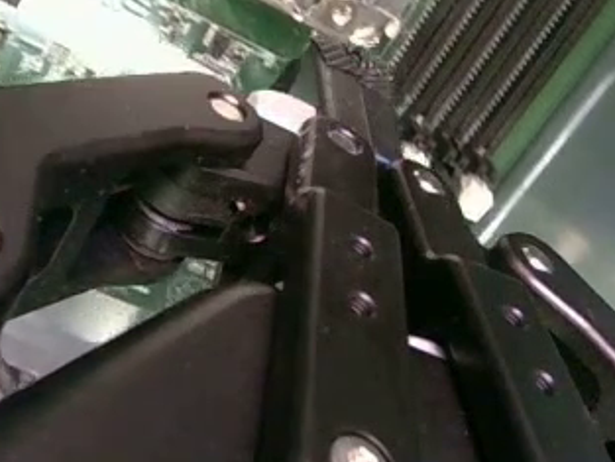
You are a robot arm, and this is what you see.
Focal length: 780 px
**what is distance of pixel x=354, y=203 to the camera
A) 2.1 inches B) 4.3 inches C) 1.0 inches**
B)

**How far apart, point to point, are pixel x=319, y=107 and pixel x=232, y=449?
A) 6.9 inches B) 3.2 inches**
B)

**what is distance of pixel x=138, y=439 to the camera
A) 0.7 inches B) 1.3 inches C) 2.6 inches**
C)

